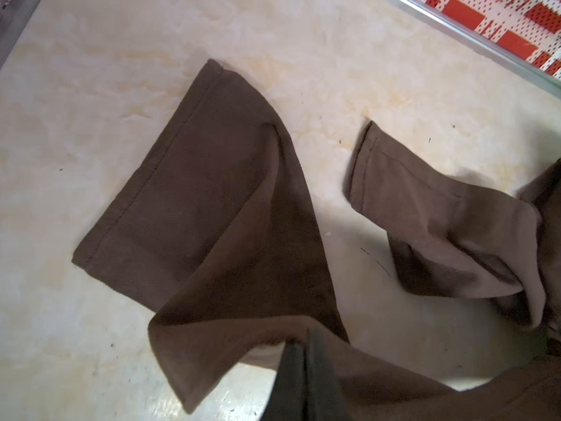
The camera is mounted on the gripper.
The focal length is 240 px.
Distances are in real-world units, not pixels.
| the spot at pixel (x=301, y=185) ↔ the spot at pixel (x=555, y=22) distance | 48 centimeters. |
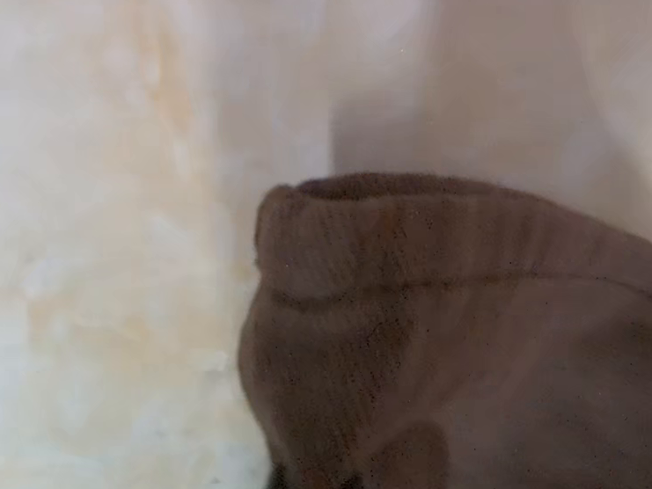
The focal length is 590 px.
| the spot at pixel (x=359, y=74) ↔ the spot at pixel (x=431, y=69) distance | 2 centimeters. |
